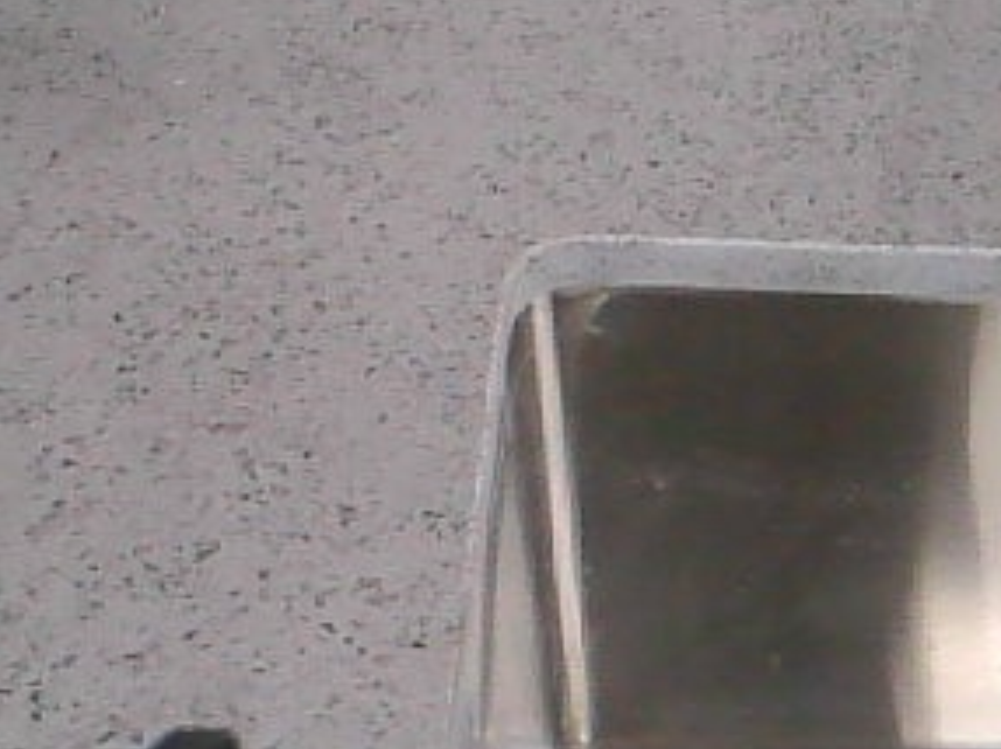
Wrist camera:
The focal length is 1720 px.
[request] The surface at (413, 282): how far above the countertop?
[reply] Roughly 0.000 meters.
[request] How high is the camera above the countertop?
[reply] Roughly 0.264 meters.
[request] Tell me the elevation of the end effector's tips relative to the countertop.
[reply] Roughly 0.156 meters.
